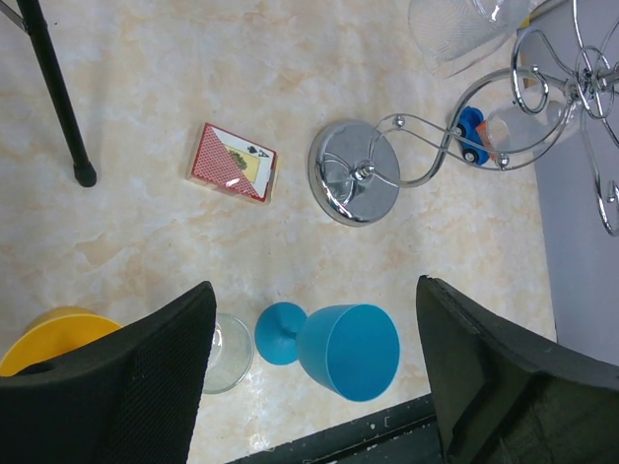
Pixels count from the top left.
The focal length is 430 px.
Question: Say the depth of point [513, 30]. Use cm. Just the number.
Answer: 32.1

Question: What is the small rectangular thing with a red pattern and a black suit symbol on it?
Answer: A pack of playing cards

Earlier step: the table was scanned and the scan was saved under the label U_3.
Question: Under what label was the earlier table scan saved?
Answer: The table scan was saved under the label U_3.

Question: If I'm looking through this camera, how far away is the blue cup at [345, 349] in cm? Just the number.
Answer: 40.7

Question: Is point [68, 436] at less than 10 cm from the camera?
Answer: yes

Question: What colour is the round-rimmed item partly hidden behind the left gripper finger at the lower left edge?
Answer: Yellow

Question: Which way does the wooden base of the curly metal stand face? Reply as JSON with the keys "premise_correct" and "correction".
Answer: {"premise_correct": false, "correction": "The base of the curly stand is shiny silver metal, not wood."}

